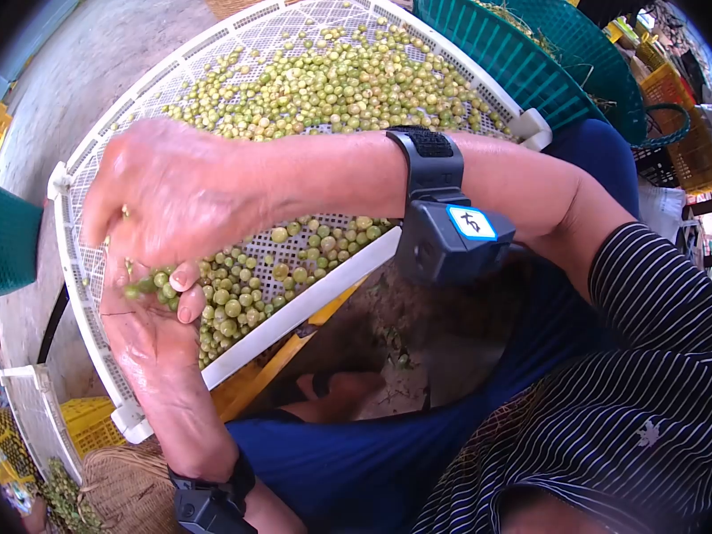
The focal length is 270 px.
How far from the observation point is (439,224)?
10.6 centimetres

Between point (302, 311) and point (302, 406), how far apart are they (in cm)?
17.9

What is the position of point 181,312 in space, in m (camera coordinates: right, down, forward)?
(-0.130, 0.032, 0.172)

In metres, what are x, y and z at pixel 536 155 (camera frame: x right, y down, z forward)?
(0.122, -0.078, 0.146)

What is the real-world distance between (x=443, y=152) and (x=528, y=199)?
0.071 m

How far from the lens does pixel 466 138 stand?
147 mm

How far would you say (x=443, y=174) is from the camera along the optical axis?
0.435 ft

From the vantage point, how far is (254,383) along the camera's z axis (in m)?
0.325

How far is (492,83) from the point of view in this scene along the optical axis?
33.0 cm

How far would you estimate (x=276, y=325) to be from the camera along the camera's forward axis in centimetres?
28.6

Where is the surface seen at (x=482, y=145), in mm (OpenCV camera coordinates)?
(77, -76, 144)

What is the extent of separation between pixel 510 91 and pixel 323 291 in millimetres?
435

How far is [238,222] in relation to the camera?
115mm

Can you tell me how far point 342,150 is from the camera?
0.118 m

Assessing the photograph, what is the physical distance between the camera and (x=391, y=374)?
62.5cm

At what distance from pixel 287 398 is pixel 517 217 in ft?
2.056
